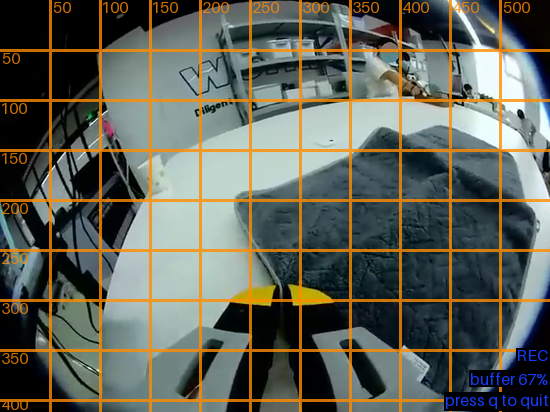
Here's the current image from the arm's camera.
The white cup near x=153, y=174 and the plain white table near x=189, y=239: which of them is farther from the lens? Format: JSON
{"result": "white cup"}
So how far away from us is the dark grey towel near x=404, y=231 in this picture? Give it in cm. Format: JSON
{"result_cm": 12.2}
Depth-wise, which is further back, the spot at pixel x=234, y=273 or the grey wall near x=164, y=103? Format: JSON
{"result": "grey wall near x=164, y=103"}
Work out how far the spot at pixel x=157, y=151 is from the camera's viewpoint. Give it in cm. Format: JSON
{"result_cm": 197.0}
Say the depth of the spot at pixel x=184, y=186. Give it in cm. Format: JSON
{"result_cm": 38.0}
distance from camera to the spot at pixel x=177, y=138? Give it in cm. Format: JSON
{"result_cm": 205.4}
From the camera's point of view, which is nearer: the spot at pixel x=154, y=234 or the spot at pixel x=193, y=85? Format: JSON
{"result": "spot at pixel x=154, y=234"}
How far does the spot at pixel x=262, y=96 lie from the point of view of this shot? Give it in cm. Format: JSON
{"result_cm": 194.0}
